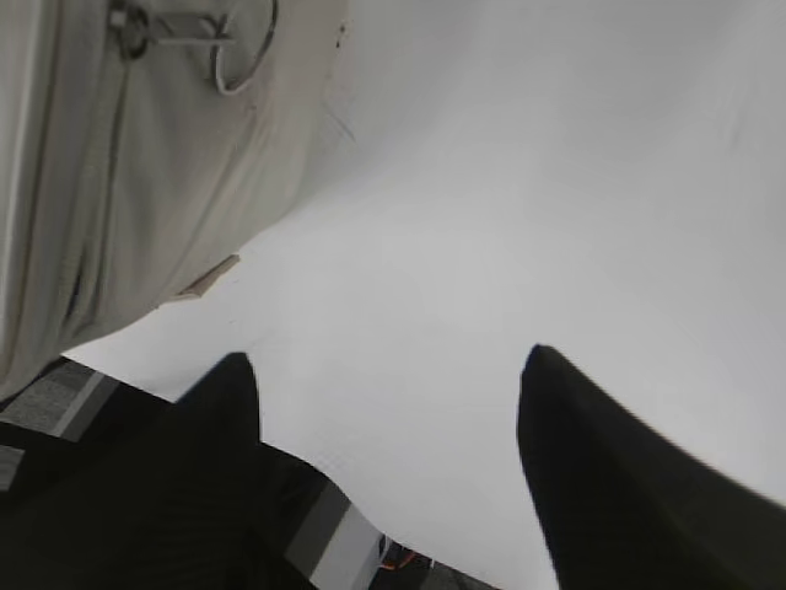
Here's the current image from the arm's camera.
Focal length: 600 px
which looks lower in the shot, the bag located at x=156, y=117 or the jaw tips The jaw tips.
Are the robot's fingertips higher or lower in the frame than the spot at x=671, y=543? Higher.
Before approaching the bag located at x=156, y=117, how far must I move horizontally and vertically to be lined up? 5.0 cm left; 4.9 cm up.
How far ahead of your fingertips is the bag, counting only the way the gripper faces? Around 3.7 cm.
